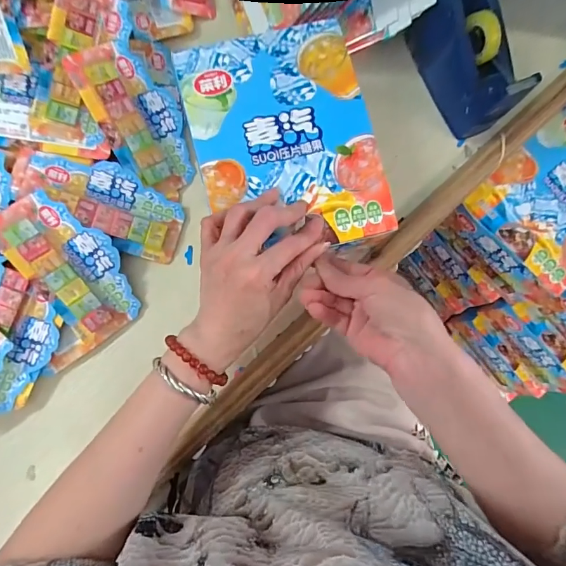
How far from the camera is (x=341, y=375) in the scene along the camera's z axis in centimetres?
45.3

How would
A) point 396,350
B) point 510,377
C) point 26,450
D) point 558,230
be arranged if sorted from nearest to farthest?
point 396,350, point 26,450, point 558,230, point 510,377

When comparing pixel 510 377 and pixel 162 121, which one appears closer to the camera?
pixel 162 121

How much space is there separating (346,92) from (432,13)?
0.155m

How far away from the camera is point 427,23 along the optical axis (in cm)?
41.1

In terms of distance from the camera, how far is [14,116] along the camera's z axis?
36.7 centimetres

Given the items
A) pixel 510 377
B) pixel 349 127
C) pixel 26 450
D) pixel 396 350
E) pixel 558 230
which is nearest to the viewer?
pixel 396 350

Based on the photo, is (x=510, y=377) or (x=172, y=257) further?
(x=510, y=377)

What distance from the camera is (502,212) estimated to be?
1.487 feet

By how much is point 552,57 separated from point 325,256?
0.376 metres

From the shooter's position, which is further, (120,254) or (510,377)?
(510,377)

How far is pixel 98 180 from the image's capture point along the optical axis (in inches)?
15.23

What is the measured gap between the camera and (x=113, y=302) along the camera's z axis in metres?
0.395

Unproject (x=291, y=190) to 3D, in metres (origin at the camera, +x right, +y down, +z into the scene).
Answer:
(0.007, -0.078, 0.335)

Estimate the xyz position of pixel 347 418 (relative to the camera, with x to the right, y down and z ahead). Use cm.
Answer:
(7.1, 15.0, 43.9)

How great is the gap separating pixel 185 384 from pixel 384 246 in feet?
0.789

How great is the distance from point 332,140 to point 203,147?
4.33 inches

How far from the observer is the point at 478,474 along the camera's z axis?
0.890 feet

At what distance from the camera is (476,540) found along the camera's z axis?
216 millimetres

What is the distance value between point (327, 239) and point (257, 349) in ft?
0.472

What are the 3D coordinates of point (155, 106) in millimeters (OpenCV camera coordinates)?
(-130, -179, 402)

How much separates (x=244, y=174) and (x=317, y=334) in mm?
171

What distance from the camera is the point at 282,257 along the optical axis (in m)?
0.302
